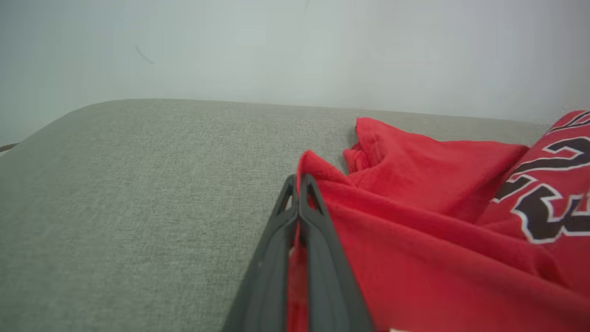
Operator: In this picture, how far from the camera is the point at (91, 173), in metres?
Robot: The depth is 0.187 m.
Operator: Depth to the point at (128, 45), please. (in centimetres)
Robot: Maybe 40.7 cm.
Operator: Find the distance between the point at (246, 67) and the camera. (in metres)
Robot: Close to 0.442 m.
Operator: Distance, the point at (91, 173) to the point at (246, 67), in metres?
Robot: Just about 0.345 m.
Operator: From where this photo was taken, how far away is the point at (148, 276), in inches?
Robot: It's roughly 5.0 in from the lens.
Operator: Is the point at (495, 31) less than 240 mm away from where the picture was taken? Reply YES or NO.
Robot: NO
